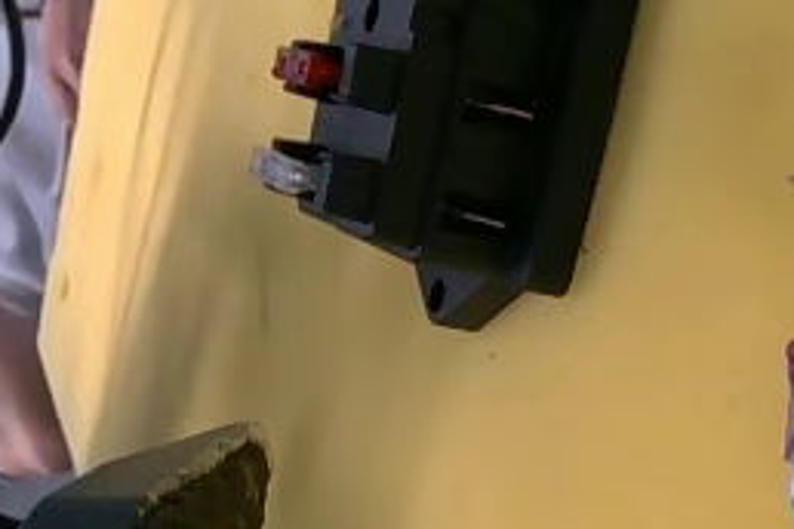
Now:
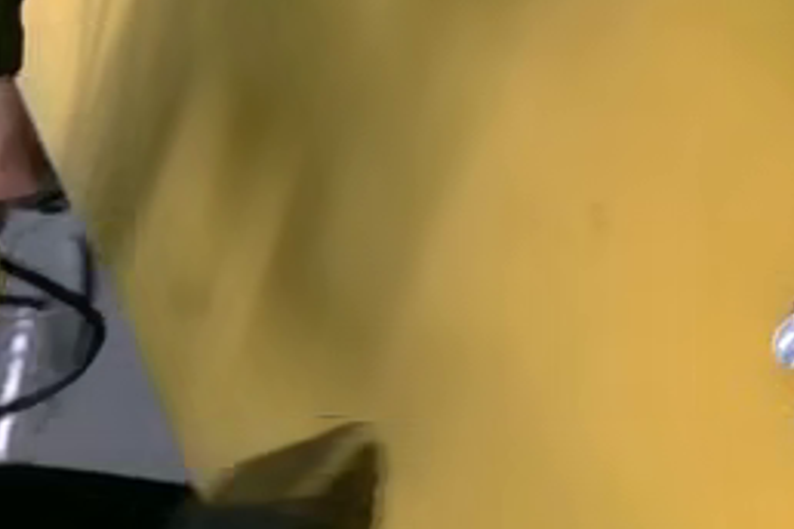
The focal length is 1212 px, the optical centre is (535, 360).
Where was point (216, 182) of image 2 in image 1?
hidden
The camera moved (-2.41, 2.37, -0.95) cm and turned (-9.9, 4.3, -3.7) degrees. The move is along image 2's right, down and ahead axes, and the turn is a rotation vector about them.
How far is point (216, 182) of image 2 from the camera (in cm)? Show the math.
Same point in image 1: hidden, so can't triangulate
Estimated depth ≈ 32.1 cm
